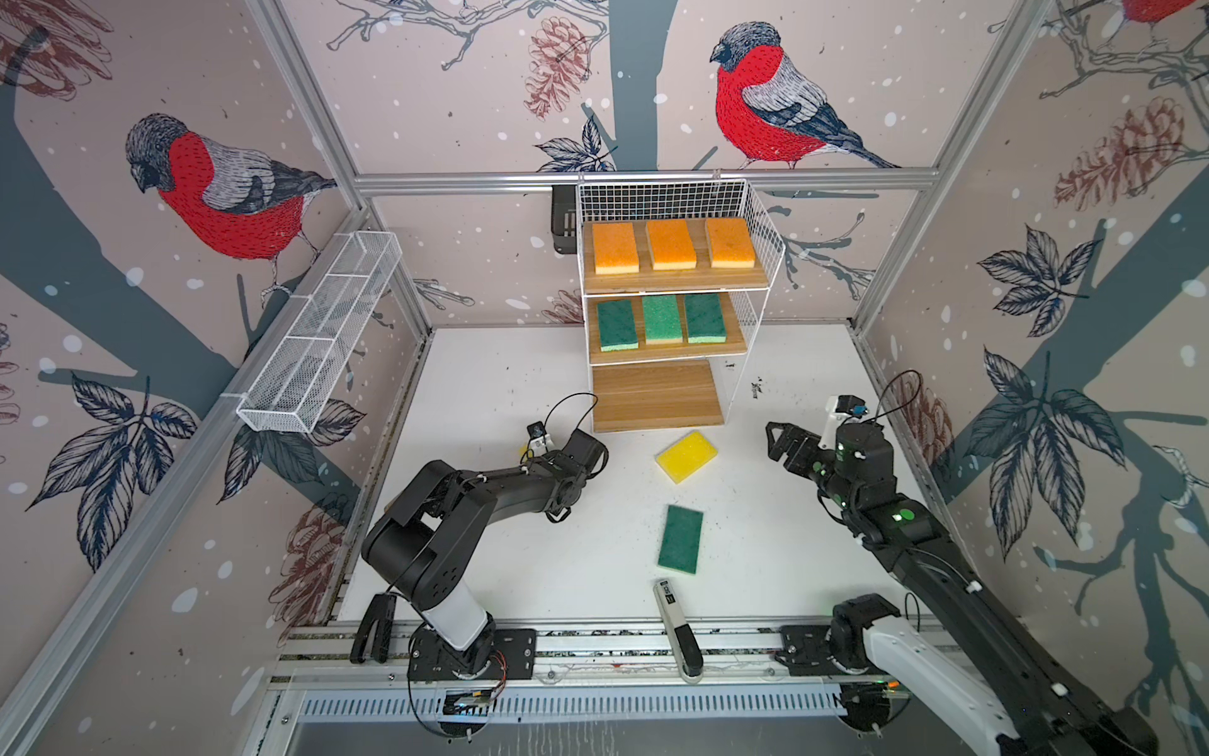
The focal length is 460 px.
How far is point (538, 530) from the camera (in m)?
0.88
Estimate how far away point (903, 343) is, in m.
1.10
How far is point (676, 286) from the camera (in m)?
0.72
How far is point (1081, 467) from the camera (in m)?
0.66
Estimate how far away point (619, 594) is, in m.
0.81
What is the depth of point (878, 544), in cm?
55.1
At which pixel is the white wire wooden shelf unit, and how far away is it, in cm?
(676, 280), 72.9 cm
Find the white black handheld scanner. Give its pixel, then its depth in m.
(681, 639), 0.715 m
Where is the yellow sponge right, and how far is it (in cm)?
(682, 458), 96.5 cm
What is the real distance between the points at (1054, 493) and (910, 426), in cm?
37.7
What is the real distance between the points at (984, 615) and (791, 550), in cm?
40.9
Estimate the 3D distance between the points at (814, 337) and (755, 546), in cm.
58.5
